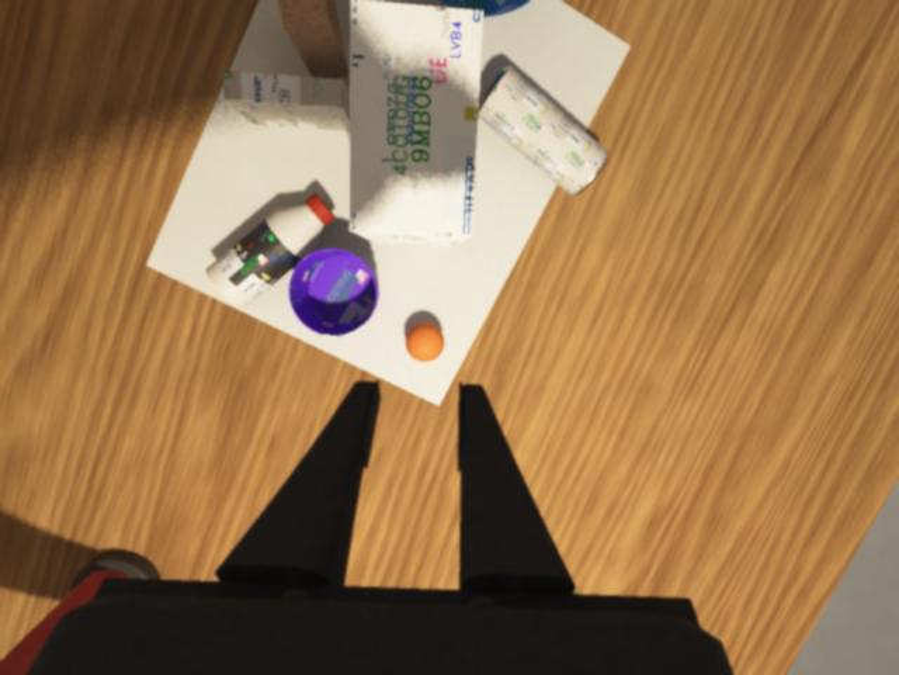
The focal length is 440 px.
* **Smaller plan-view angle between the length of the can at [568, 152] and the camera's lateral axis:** 37°
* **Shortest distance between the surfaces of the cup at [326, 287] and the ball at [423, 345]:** 4 cm
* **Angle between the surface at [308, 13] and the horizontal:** 1°
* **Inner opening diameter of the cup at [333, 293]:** 8 cm
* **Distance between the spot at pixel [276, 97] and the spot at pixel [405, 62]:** 17 cm
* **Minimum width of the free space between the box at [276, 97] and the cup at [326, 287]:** 12 cm
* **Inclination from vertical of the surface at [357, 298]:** 90°
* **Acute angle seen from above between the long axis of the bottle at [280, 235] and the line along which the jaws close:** 40°
